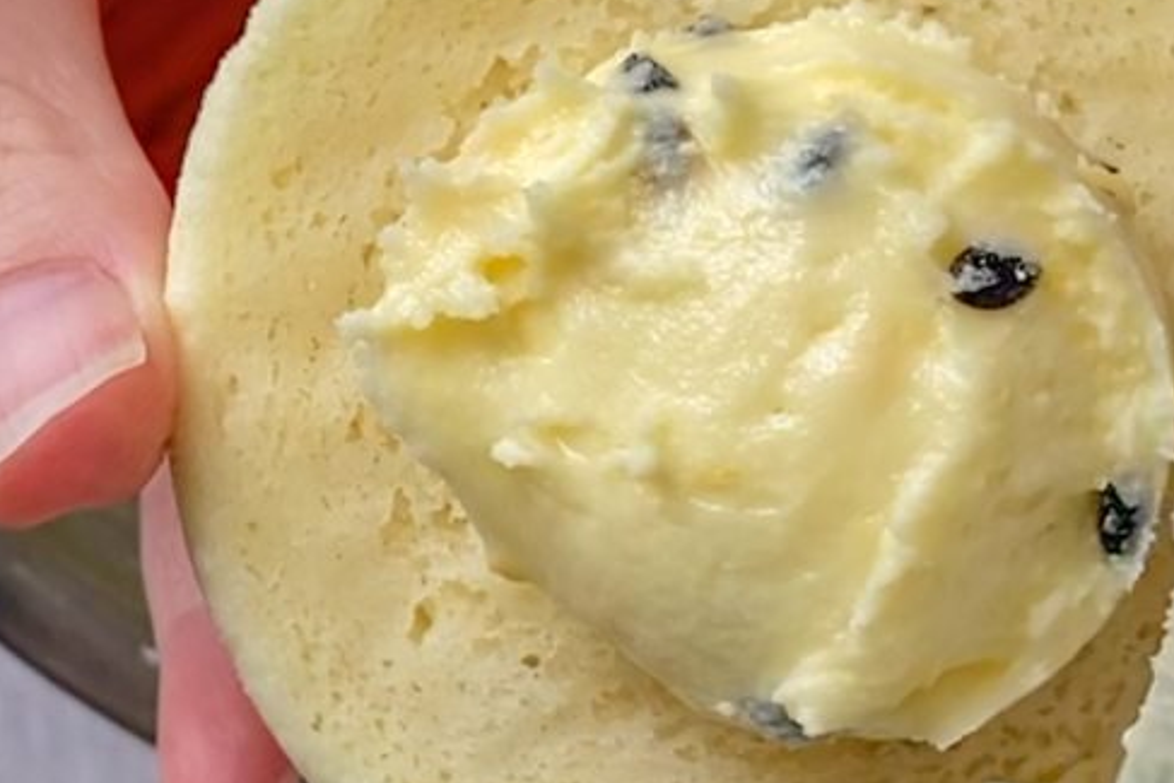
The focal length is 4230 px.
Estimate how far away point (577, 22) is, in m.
0.262
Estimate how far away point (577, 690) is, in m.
0.266
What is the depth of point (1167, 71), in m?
0.261
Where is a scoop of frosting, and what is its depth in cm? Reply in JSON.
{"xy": [789, 369], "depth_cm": 24.6}
